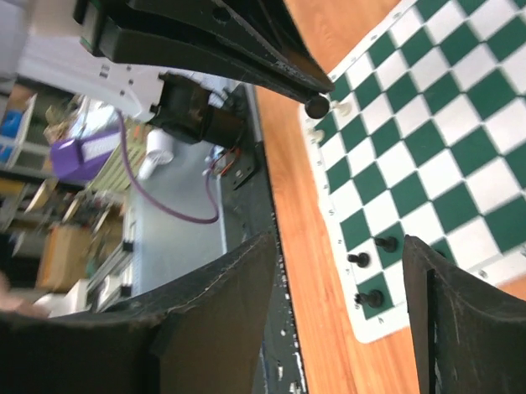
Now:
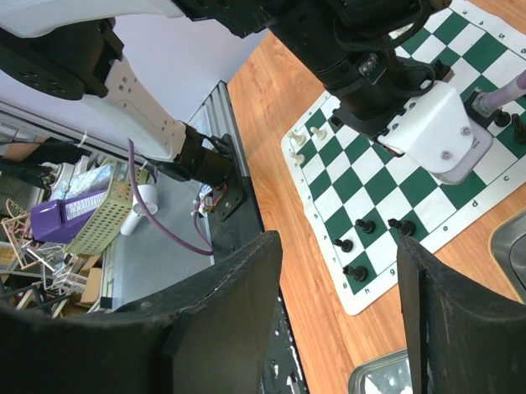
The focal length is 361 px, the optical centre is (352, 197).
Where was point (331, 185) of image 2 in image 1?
[352, 179]
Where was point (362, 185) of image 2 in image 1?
[387, 188]
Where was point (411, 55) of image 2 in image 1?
[467, 18]
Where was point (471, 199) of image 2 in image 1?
[520, 243]
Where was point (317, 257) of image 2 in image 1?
[329, 262]
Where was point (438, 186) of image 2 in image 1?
[480, 215]
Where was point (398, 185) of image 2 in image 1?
[431, 200]
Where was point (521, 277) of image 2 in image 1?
out of view
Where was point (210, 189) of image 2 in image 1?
[224, 149]
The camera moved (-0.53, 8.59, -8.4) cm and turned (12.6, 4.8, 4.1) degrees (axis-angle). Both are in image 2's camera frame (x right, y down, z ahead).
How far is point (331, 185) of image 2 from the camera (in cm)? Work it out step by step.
Match in image 1: (352, 179)
Lens distortion: small
Corrected for the turn = (352, 179) rotated by (-12.6, -4.8, -4.1) degrees = (323, 260)
Shift in y = 260 − 185 = 75 px
Pixels from centre = 260 − 197 = 63 px
Depth = (focal length × move down − pixels from centre × move ahead) / shift = (361 × 8.59 − 63 × (-8.4)) / 75 = (3100.99 − (-529.2)) / 75 = 3630.19 / 75 = 48.4 cm
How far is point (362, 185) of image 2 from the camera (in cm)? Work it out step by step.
Match in image 1: (387, 188)
Lens distortion: small
Corrected for the turn = (387, 188) rotated by (-12.6, -4.8, -4.1) degrees = (359, 267)
Shift in y = 267 − 185 = 82 px
Pixels from centre = 267 − 197 = 70 px
Depth = (focal length × move down − pixels from centre × move ahead) / shift = (361 × 8.59 − 70 × (-8.4)) / 82 = (3100.99 − (-588)) / 82 = 3688.99 / 82 = 45.0 cm
